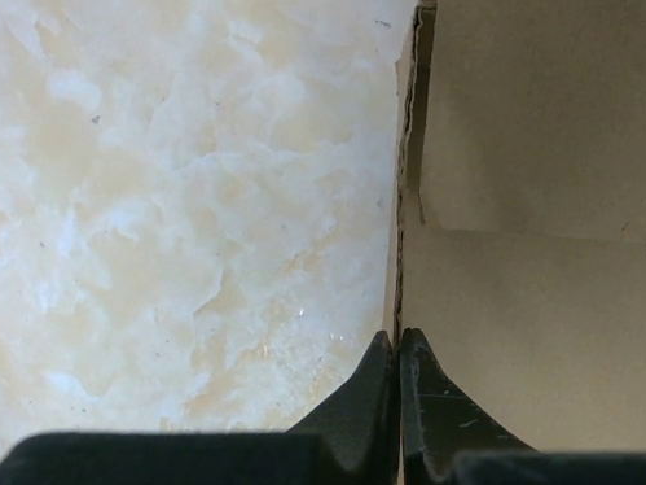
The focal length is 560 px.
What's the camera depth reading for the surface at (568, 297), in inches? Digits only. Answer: 6.8
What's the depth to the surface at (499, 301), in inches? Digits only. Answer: 7.0
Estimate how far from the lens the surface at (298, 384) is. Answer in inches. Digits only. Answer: 9.7
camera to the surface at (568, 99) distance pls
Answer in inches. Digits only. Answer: 4.6
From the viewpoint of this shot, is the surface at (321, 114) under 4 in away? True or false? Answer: false
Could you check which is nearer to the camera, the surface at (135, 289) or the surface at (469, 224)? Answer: surface at (469, 224)
